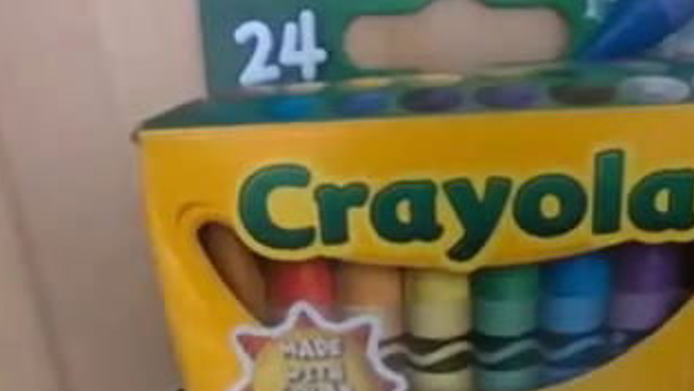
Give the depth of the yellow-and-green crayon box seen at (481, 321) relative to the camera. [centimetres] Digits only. 7.6
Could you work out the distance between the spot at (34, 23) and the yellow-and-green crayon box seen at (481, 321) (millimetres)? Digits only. 75
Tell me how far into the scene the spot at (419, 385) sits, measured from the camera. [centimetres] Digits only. 7.8
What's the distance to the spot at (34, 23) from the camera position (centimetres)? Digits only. 10.7
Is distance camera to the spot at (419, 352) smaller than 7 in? Yes
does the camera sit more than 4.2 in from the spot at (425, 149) No
